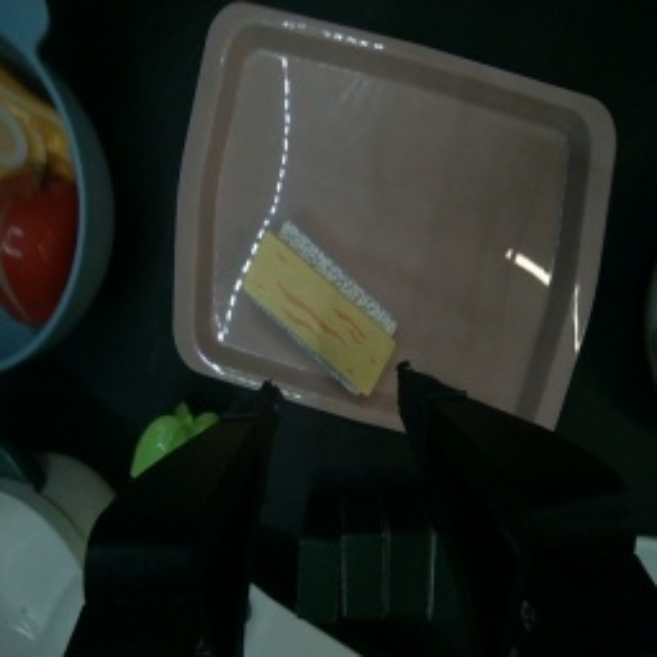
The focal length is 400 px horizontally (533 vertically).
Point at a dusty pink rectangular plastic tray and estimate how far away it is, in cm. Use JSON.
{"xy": [488, 219], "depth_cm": 23.3}
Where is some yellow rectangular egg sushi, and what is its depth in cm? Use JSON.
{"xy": [322, 306], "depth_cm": 21.6}
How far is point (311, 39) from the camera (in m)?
0.23
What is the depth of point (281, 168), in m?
0.24
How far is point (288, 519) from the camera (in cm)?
25.6
